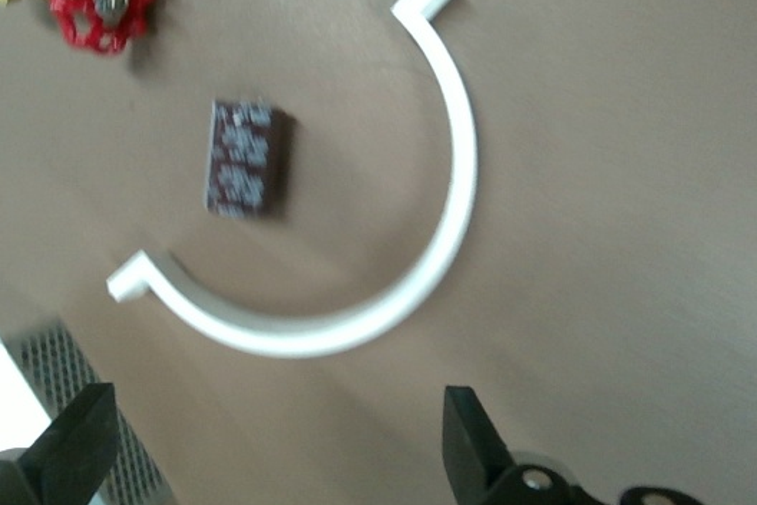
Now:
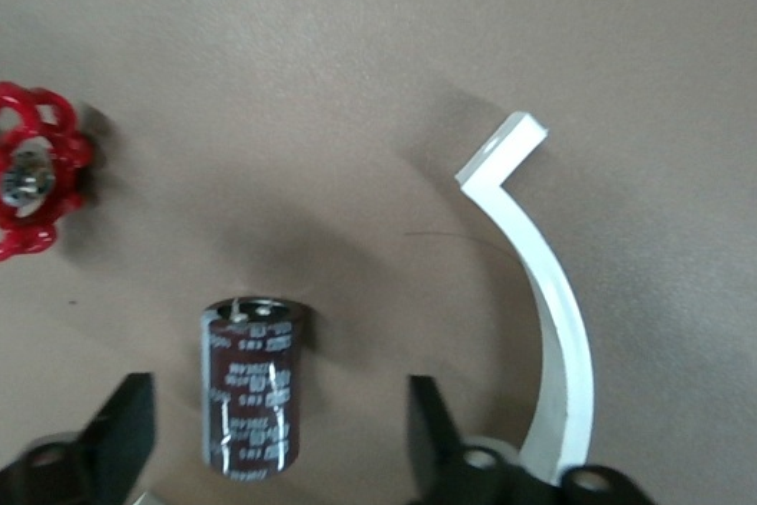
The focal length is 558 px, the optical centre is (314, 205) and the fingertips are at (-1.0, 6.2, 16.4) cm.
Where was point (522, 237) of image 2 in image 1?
[436, 56]
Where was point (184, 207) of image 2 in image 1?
[214, 39]
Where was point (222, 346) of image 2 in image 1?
[222, 115]
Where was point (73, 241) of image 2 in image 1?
[136, 61]
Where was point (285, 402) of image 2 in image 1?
[263, 167]
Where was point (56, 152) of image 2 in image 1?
out of view
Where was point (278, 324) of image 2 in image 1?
[263, 107]
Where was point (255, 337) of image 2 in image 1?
[243, 110]
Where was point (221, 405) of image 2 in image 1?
[218, 159]
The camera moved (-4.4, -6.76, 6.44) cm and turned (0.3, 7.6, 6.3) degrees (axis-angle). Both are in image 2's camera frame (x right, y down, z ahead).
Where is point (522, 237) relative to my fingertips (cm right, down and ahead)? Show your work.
Match in image 1: (436, 56)
Lens distortion: small
With the camera's turn undone = (436, 56) rotated by (-0.3, -7.6, -6.3) degrees = (344, 54)
Shift in y = 54 - 237 = -183 px
Pixels from centre = 54 - 205 = -151 px
Depth = (focal length * move down - pixels from centre * move ahead) / shift = (558 * (-6.76) - (-151) * 6.44) / (-183) = (-3772.08 - (-972.44)) / (-183) = -2799.64 / (-183) = 15.3 cm
Right of the camera = (x - centre x) * depth / focal length = (522 - 314) * 15.3 / 558 = 5.7 cm
Down from the camera = (y - centre y) * depth / focal length = (237 - 205) * 15.3 / 558 = 0.9 cm
Offset = (right, down, depth) - fingertips = (5.7, 0.9, 15.3) - (-1.0, 6.2, 16.4) = (6.7, -5.3, -1.1) cm
If I closed now, would that point be between the fingertips? no
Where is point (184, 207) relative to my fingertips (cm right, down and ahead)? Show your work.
Match in image 1: (214, 39)
Lens distortion: small
With the camera's turn undone = (214, 39) rotated by (-0.3, -7.6, -6.3) degrees = (117, 53)
Shift in y = 53 - 207 = -154 px
Pixels from centre = 53 - 205 = -152 px
Depth = (focal length * move down - pixels from centre * move ahead) / shift = (558 * (-6.76) - (-152) * 6.44) / (-154) = (-3772.08 - (-978.88)) / (-154) = -2793.2 / (-154) = 18.1 cm
Right of the camera = (x - centre x) * depth / focal length = (184 - 314) * 18.1 / 558 = -4.2 cm
Down from the camera = (y - centre y) * depth / focal length = (207 - 205) * 18.1 / 558 = 0.1 cm
Offset = (right, down, depth) - fingertips = (-4.2, 0.1, 18.1) - (-1.0, 6.2, 16.4) = (-3.2, -6.1, 1.7) cm
If I closed now, would that point be between the fingertips? no
